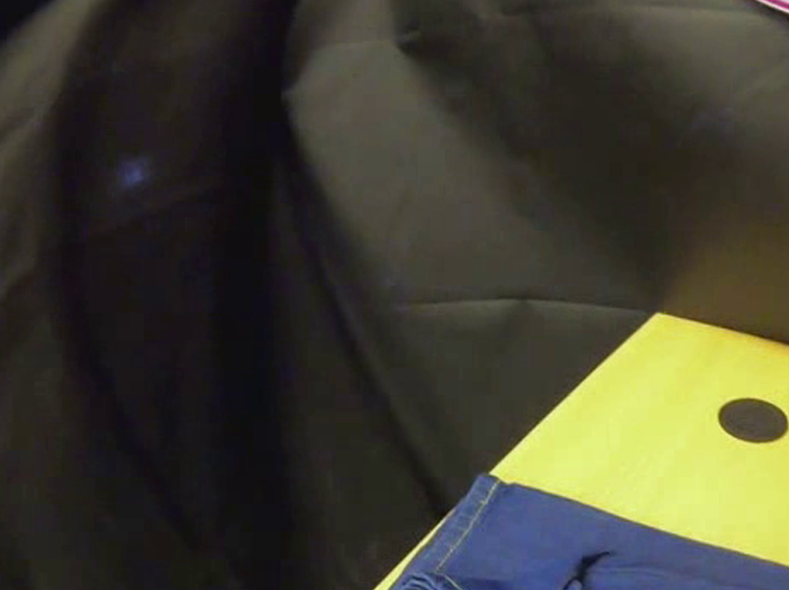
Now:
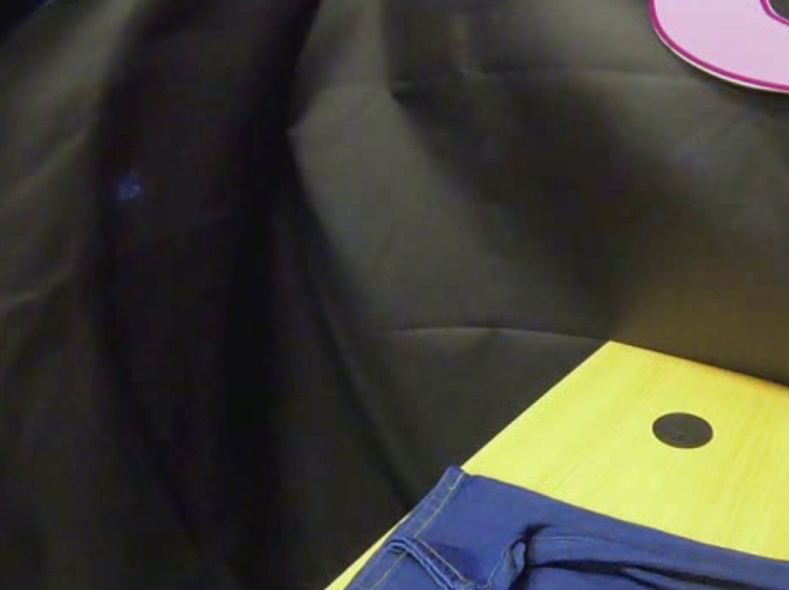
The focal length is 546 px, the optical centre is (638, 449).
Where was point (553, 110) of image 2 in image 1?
[589, 51]
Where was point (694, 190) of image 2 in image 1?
[761, 140]
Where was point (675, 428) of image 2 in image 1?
[744, 417]
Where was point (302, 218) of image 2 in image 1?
[303, 186]
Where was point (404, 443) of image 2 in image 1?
[429, 431]
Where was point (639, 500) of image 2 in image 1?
[707, 509]
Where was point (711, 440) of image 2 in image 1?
[786, 432]
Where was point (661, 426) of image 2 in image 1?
[728, 416]
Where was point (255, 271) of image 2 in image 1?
[251, 247]
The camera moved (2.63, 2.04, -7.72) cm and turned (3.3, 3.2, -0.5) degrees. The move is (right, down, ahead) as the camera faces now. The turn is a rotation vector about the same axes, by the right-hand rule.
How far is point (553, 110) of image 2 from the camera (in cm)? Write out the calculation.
Same point in image 1: (589, 51)
Lens distortion: too large to triangulate
Estimated depth ≈ 43.0 cm
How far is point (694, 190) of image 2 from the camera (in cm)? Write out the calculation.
Same point in image 1: (761, 140)
Lens distortion: too large to triangulate
Estimated depth ≈ 45.1 cm
